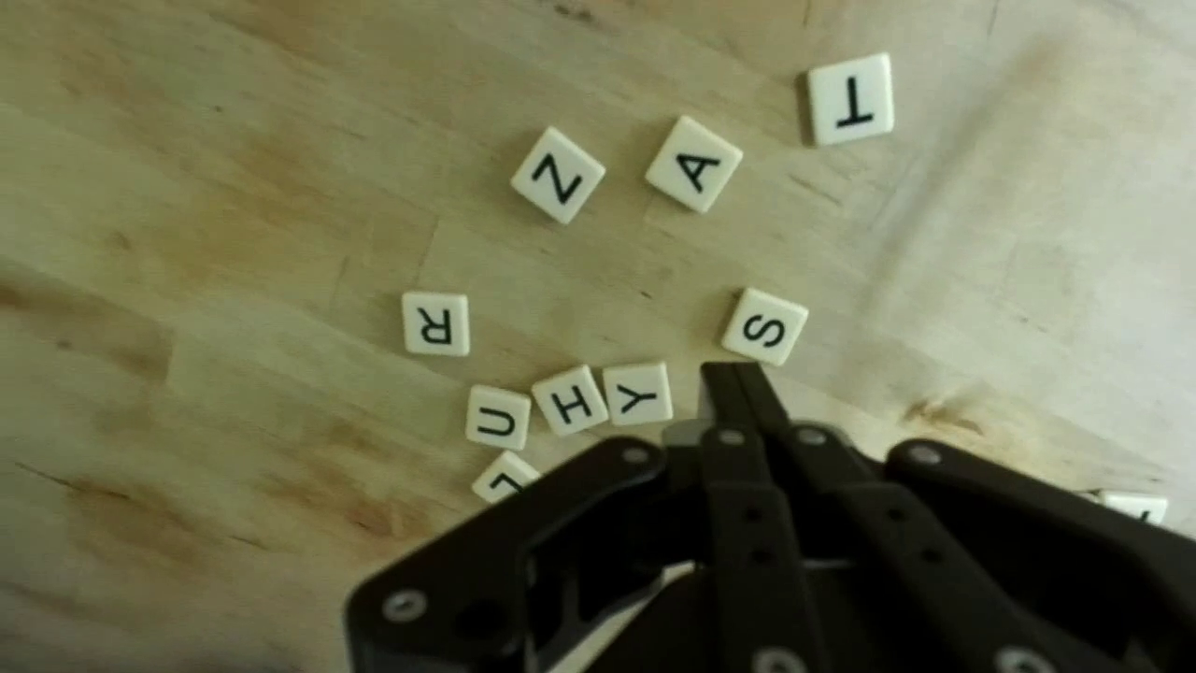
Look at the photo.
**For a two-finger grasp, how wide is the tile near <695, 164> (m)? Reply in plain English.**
About 0.019 meters.

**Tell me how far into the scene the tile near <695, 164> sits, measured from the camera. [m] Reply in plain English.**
It's 0.176 meters away.

